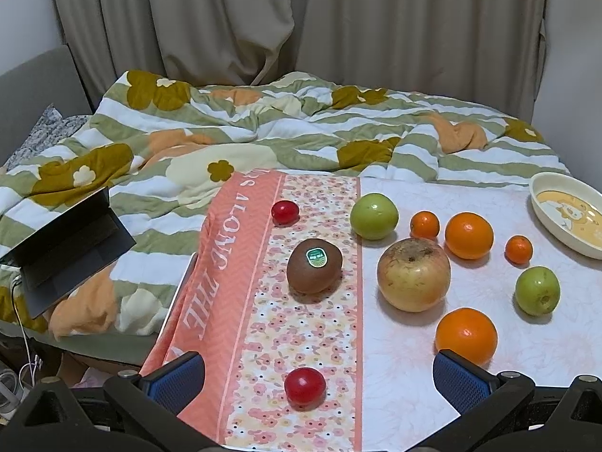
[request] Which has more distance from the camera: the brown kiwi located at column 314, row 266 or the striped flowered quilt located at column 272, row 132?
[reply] the striped flowered quilt
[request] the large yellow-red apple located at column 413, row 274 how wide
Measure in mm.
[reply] Somewhere near 70 mm.
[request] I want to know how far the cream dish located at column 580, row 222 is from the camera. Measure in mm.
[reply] 458 mm from the camera.
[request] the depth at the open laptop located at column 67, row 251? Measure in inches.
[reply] Looks like 27.1 in.
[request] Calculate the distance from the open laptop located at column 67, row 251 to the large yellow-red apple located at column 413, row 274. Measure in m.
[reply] roughly 0.779 m
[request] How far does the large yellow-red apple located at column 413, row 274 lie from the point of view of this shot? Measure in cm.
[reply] The depth is 31.1 cm.
